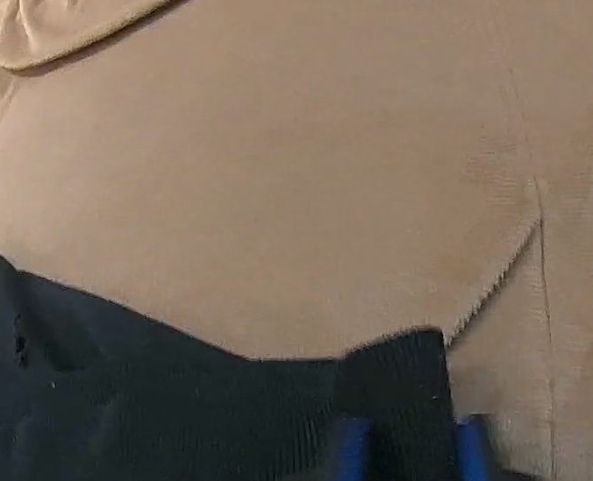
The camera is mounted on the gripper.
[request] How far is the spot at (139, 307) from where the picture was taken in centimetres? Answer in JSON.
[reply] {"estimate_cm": 20.2}
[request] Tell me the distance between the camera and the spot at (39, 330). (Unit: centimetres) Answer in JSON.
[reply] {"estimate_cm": 21.2}
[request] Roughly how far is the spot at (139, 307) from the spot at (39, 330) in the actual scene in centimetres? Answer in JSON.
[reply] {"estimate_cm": 5.1}
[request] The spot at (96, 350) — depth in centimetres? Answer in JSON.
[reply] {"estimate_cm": 19.3}
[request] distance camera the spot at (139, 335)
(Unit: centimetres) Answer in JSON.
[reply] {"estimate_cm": 18.9}
